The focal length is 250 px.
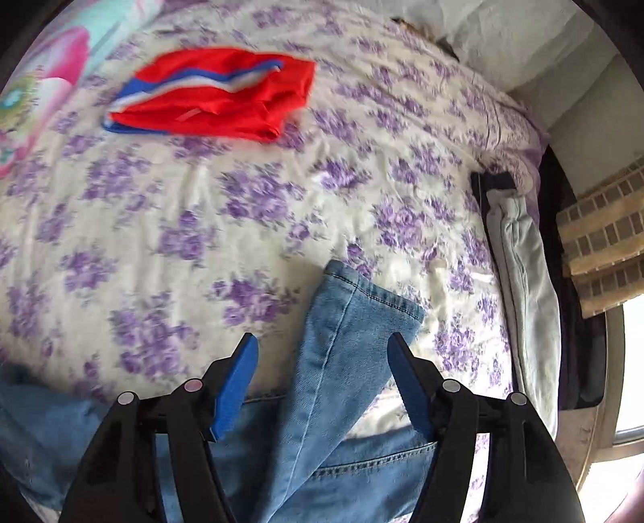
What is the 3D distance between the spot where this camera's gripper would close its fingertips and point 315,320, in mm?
61

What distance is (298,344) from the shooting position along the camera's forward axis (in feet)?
0.622

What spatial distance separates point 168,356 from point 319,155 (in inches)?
9.61

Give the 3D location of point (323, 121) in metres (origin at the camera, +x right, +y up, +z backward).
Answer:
(-0.001, 0.194, -0.273)

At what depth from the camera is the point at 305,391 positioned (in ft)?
0.555

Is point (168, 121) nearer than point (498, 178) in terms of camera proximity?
Yes

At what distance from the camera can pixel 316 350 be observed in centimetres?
18.2

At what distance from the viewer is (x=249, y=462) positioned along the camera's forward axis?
14.7 centimetres

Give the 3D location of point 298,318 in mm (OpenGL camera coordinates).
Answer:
(-21, -36, -200)

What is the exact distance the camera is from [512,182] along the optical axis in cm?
38.5

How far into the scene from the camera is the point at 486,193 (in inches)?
14.47

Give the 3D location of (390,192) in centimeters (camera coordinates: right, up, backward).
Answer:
(8.0, 9.7, -27.9)

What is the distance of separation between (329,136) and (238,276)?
0.652ft

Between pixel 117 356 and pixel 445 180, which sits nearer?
pixel 117 356

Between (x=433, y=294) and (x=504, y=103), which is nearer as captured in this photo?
(x=433, y=294)

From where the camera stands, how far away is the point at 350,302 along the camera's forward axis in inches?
7.93

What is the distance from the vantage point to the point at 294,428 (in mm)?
157

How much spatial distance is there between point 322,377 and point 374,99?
0.381 m

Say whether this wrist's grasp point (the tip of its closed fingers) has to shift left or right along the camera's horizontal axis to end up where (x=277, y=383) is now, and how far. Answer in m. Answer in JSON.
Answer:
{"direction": "left", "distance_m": 0.037}

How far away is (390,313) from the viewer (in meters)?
0.213

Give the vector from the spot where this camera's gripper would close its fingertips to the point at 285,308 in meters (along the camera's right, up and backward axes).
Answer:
(-0.032, 0.009, -0.069)

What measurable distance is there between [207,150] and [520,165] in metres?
0.622

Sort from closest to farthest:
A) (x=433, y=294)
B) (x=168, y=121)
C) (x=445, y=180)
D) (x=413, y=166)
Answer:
(x=168, y=121), (x=433, y=294), (x=413, y=166), (x=445, y=180)

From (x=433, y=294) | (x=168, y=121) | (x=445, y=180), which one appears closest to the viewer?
(x=168, y=121)

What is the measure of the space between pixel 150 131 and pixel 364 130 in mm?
267

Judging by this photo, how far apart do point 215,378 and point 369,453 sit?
7.02 inches

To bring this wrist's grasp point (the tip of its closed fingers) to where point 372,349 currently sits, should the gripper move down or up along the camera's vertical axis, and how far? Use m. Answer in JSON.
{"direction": "down", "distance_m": 0.026}
